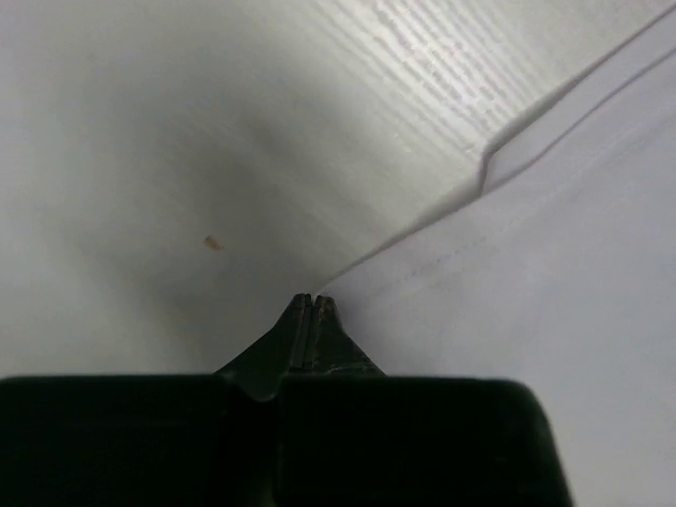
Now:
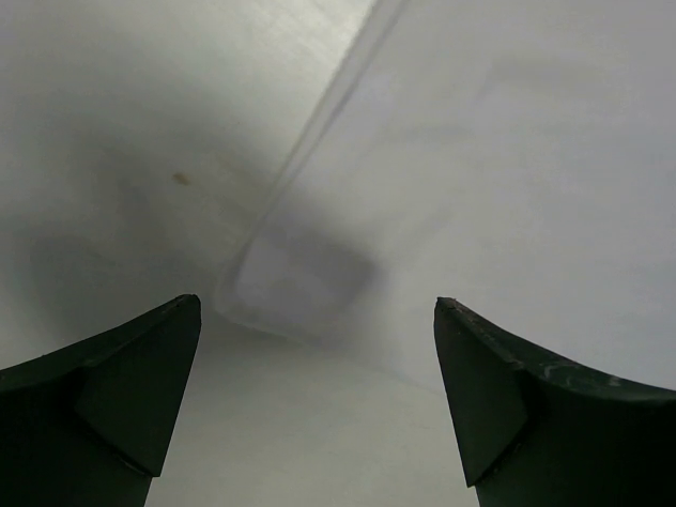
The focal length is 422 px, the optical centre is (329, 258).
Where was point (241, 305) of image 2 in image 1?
hidden
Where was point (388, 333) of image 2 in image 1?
hidden
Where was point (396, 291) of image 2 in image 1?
hidden
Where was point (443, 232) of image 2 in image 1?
[499, 333]
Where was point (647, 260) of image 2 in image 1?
out of view
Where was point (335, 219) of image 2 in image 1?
[372, 305]
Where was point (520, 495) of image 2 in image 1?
on the gripper
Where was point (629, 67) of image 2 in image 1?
out of view
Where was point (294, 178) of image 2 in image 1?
[330, 257]
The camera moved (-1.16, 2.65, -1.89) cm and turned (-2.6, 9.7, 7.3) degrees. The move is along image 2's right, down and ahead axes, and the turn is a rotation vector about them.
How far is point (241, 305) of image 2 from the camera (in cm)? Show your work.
Match in image 1: hidden, so can't triangulate
Depth ≈ 18.4 cm
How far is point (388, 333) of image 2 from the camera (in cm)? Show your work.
Match in image 1: hidden, so can't triangulate
Depth ≈ 20.8 cm
